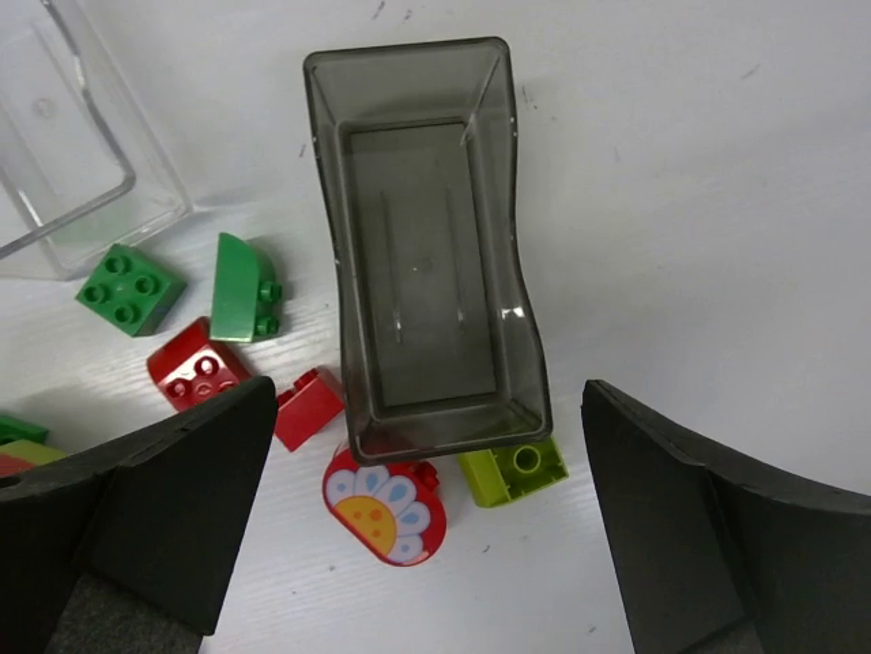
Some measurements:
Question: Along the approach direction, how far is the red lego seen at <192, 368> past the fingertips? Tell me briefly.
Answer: I'd say 6 cm.

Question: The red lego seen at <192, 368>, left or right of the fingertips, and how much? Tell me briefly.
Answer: Just about 11 cm left.

